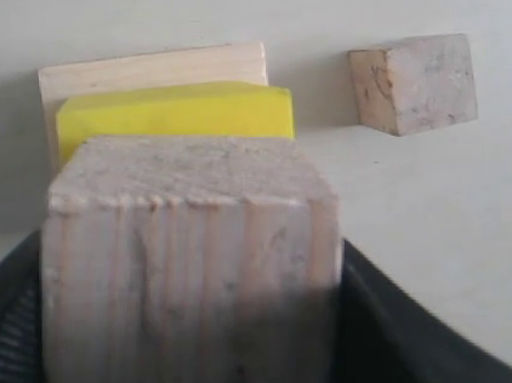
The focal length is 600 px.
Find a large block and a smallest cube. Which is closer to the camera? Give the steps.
Large block: pixel (192, 247), depth ≈ 8.8 cm
Smallest cube: pixel (413, 83), depth ≈ 26.2 cm
Compare the depths: 8.8 < 26.2
Closer: large block
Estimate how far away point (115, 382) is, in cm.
6.8
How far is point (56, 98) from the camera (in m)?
0.202
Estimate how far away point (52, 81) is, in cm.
20.1
